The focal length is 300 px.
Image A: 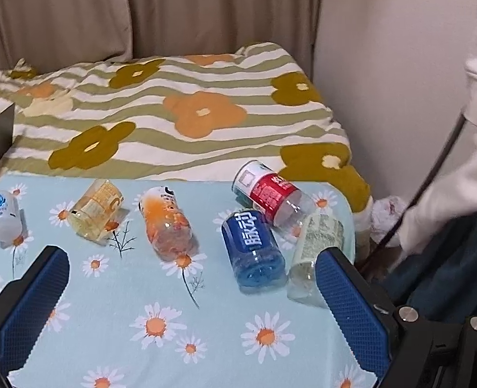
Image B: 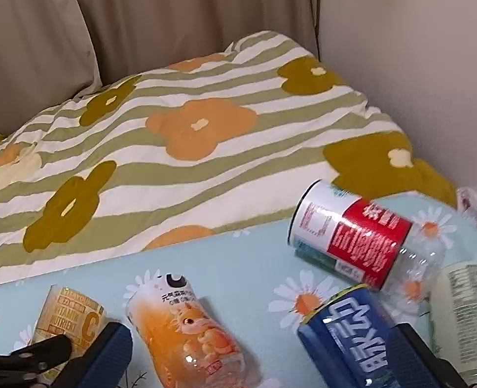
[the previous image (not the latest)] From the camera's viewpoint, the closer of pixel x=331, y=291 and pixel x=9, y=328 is pixel x=9, y=328.
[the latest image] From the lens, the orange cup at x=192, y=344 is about 17.2 cm away.
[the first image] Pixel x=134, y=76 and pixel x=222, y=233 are 109.3 cm apart.
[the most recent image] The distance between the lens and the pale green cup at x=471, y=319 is 14.6 cm.
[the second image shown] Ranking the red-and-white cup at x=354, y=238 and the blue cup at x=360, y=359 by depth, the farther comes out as the red-and-white cup.
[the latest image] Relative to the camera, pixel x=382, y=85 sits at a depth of 89.3 cm.
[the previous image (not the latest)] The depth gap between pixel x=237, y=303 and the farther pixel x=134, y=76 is 84.6 cm.
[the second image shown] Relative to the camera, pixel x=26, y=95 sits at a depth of 116.5 cm.
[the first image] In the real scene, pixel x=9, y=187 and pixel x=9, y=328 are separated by 58.8 cm, point to point.
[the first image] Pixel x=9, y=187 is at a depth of 47.6 cm.
